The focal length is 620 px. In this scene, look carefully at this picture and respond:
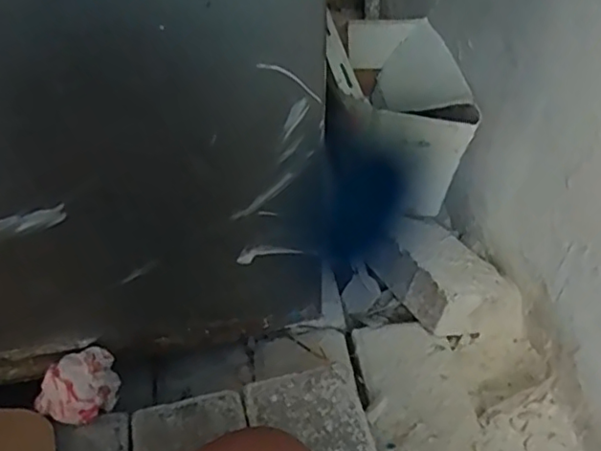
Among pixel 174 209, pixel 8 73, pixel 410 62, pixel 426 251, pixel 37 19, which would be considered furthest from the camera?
pixel 410 62

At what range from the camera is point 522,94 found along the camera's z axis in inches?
28.48

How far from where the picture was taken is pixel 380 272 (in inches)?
31.22

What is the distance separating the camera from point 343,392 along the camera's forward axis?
59.2cm

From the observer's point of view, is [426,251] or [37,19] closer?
[37,19]

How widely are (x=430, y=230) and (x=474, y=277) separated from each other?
0.337 feet

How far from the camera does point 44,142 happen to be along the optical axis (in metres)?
0.562

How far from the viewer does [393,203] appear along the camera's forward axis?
78.6 cm

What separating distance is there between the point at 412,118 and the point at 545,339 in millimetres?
294

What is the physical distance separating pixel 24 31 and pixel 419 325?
1.705 ft

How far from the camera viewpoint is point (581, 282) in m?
0.609

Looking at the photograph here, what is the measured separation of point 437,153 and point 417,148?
0.088ft

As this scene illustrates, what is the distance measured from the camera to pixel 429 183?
30.89 inches

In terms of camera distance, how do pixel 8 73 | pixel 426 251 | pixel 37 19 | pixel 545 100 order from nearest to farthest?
1. pixel 37 19
2. pixel 8 73
3. pixel 545 100
4. pixel 426 251

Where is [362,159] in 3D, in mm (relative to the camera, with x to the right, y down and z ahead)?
(77, -82, 775)

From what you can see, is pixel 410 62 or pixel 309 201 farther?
pixel 410 62

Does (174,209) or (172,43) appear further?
(174,209)

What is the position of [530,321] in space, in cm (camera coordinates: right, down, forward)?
(26.4, 11.0, 71.5)

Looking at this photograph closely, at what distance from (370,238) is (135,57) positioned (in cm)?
42.4

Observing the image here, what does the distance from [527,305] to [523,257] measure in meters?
0.056

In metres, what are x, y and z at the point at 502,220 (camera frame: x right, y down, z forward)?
(0.249, -0.006, 0.769)

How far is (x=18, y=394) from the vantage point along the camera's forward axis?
61.9 centimetres

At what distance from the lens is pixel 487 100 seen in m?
0.798
